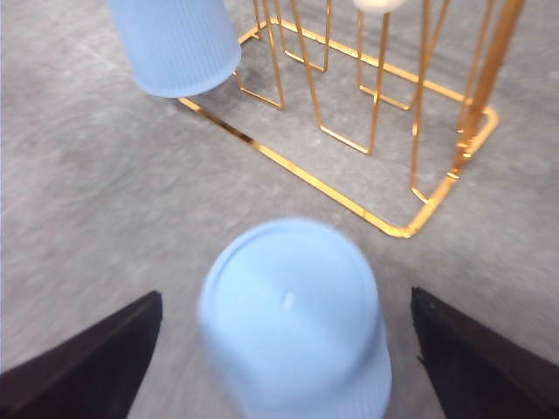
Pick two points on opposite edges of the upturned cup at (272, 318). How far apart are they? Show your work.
Physical size ≈ 5.8 cm
Opposite edges: (197, 318), (382, 318)
Apparent size = 382 − 197 = 185 px
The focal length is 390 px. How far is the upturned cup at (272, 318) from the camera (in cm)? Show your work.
Distance from the camera = focal length × physical size ÷ apparent size = 390 × 5.8 ÷ 185 = 12.2 cm
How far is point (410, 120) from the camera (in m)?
0.29
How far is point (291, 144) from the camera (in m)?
0.30
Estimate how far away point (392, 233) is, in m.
0.25
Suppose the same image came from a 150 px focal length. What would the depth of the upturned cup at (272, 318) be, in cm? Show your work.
Distance from the camera = focal length × physical size ÷ apparent size = 150 × 5.8 ÷ 185 = 4.7 cm
